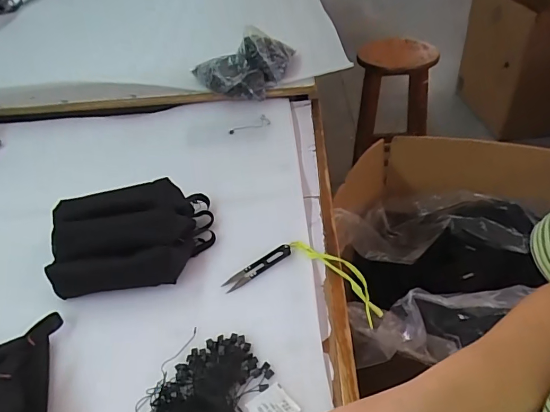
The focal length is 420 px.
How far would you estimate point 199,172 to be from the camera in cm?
81.8

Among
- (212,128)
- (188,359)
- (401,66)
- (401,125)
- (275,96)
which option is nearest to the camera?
(188,359)

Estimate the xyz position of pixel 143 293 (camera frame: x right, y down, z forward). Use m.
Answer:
(-0.168, 0.112, 0.540)

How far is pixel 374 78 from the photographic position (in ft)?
4.992

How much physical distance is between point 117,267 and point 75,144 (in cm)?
41.5

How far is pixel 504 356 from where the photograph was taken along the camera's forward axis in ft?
1.016

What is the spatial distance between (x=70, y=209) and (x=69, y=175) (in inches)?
11.21

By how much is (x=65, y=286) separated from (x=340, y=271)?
35.8 cm

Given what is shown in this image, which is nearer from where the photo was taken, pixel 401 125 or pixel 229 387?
pixel 229 387

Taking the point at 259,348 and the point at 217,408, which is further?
the point at 259,348

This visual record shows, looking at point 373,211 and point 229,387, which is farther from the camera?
point 373,211

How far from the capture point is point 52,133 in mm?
886

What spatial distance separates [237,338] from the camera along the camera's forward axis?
0.482 m

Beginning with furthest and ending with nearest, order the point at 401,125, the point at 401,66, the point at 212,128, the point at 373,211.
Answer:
the point at 401,125, the point at 401,66, the point at 373,211, the point at 212,128

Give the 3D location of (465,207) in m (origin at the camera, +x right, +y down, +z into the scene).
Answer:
(0.492, 0.005, 1.085)

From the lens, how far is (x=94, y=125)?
34.61 inches

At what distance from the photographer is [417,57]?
4.939 feet

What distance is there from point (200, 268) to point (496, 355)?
380 millimetres

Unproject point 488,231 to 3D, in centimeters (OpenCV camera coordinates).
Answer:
(54.1, 6.5, 106.6)

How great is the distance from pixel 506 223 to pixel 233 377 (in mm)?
871

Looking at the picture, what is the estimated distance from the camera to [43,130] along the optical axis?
896mm

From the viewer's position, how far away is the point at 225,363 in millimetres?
458

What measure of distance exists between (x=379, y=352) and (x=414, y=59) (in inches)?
48.08
